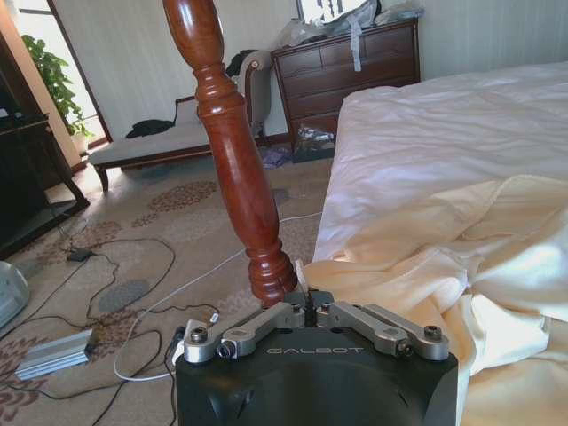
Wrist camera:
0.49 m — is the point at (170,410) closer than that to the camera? No.
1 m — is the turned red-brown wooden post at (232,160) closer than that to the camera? Yes.
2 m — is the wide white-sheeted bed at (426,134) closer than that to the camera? Yes.
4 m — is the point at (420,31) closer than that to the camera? Yes.
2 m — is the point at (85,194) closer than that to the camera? No.
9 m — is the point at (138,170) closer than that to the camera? Yes.
